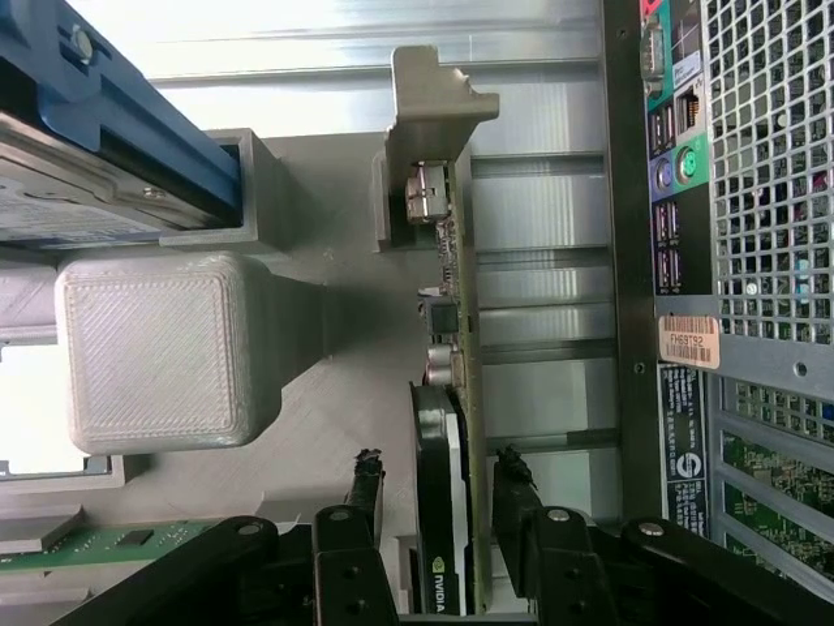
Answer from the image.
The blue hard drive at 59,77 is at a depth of 7.9cm.
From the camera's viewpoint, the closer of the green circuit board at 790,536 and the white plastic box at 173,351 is the white plastic box.
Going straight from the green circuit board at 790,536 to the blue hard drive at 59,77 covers 27.5cm.
